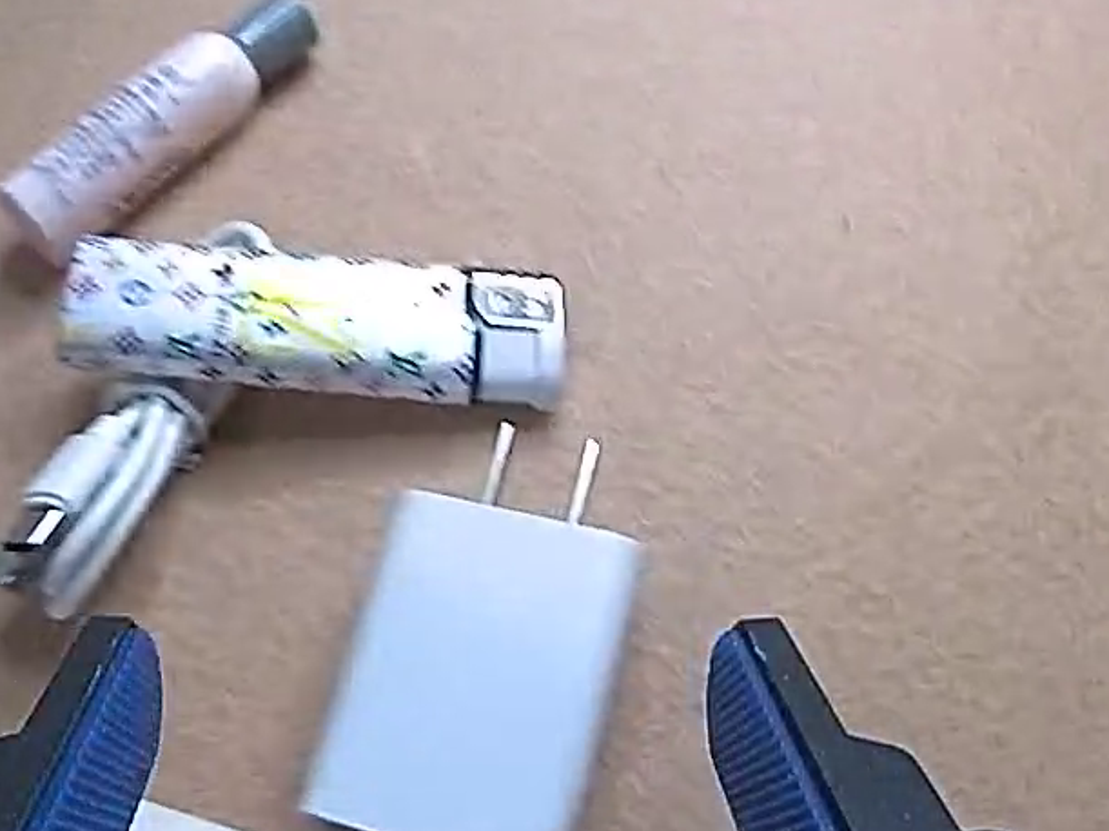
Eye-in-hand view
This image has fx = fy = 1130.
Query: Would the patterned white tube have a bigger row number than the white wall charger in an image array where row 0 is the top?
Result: No
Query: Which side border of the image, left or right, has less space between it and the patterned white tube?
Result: Left
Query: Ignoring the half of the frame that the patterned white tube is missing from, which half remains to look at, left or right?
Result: Left
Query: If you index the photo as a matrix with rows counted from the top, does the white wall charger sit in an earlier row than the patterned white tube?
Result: No
